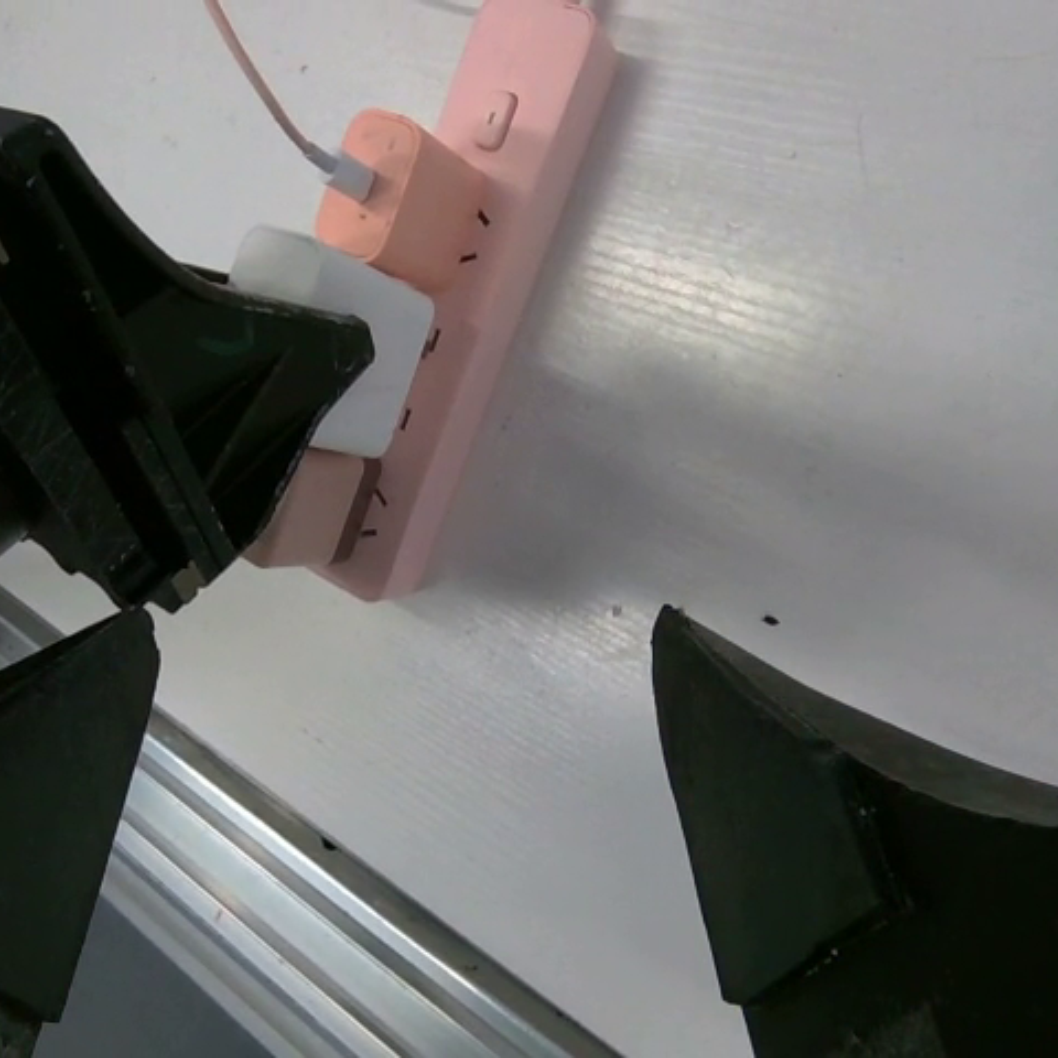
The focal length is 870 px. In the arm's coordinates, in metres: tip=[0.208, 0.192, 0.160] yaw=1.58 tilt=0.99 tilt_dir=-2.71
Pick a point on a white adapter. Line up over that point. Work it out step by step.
White adapter: at (287, 265)
Going straight down, the gripper lands at: (669, 579)
Error right in the image ~ -0.069 m
Error up in the image ~ 0.086 m
Image right, in the arm's axes = (cos(yaw), sin(yaw)) = (cos(1.58), sin(1.58)) = (-0.009, 1.000)
Image up, in the arm's axes = (-sin(yaw), cos(yaw)) = (-1.000, -0.009)
Move = error right * image right + error up * image up = -0.069 * (-0.009, 1.000) + 0.086 * (-1.000, -0.009) = (-0.085, -0.070) m
Target = tip + move = (0.208, 0.192) + (-0.085, -0.070) = (0.123, 0.122) m
Distance to move = sqrt((-0.085)**2 + (-0.070)**2) = 0.110 m
Lined up already (within 0.02 m)? 0.110 >= 0.02, so no
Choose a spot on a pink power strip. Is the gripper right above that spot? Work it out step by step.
Pink power strip: at (541, 56)
Going straight down, the gripper lands at: (669, 579)
Error right in the image ~ -0.031 m
Error up in the image ~ 0.162 m
Image right, in the arm's axes = (cos(yaw), sin(yaw)) = (cos(1.58), sin(1.58)) = (-0.009, 1.000)
Image up, in the arm's axes = (-sin(yaw), cos(yaw)) = (-1.000, -0.009)
Move = error right * image right + error up * image up = -0.031 * (-0.009, 1.000) + 0.162 * (-1.000, -0.009) = (-0.162, -0.032) m
Target = tip + move = (0.208, 0.192) + (-0.162, -0.032) = (0.046, 0.160) m
Distance to move = sqrt((-0.162)**2 + (-0.032)**2) = 0.165 m
Lined up (within 0.02 m)? 0.165 >= 0.02, so no
